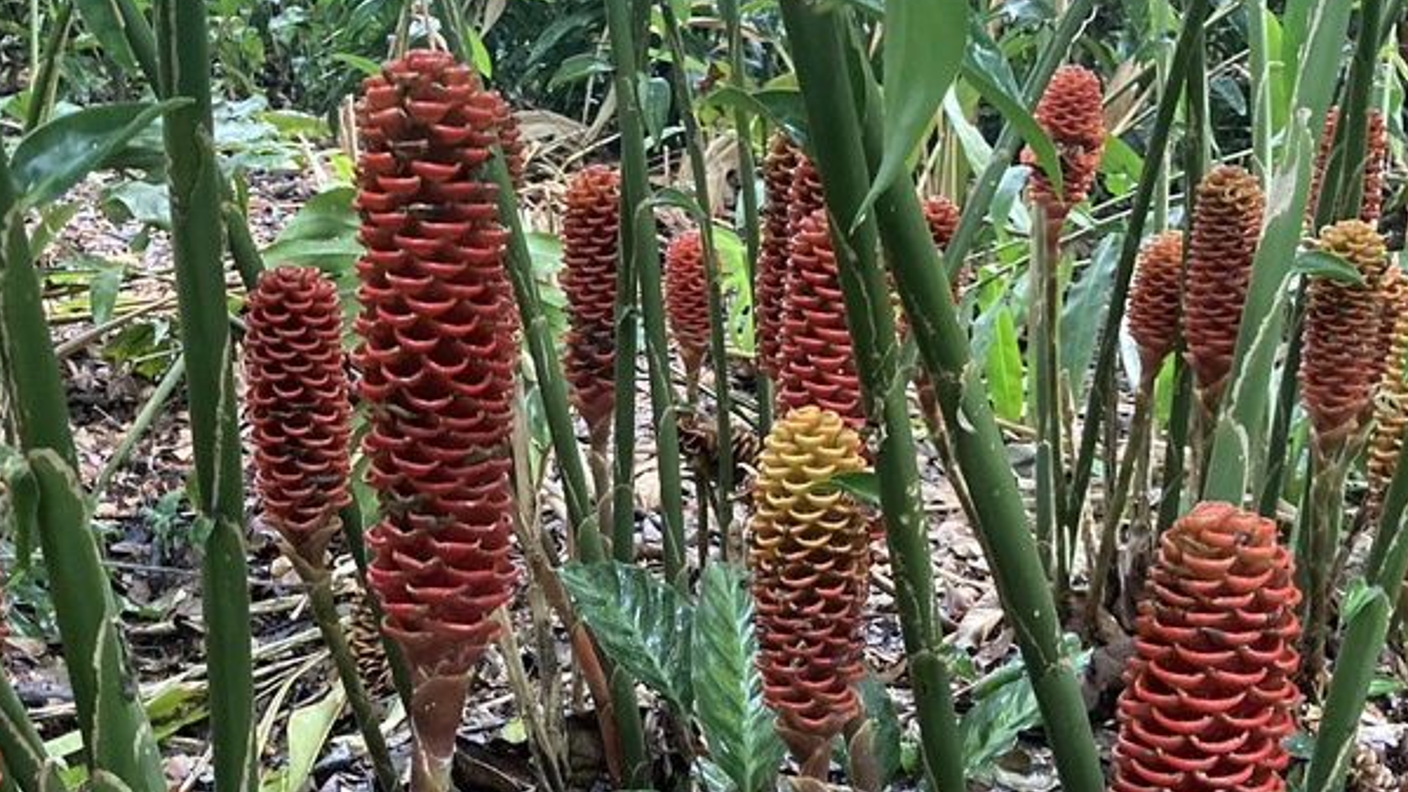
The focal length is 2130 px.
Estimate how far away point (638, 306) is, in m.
1.162
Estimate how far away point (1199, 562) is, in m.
0.720
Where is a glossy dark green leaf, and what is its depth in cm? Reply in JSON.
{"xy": [732, 685], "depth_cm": 102.9}
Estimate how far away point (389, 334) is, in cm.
75.6
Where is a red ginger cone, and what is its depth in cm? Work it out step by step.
Location: (436, 358)
Opposite edges: (426, 50), (445, 670)
Span in pixels = sqrt((445 - 426)**2 + (670 - 50)**2) = 620 px
Real span ~ 22.1 cm
Depth = focal length * real span / span in pixels = 2130 * 22.1 / 620 = 75.9 cm
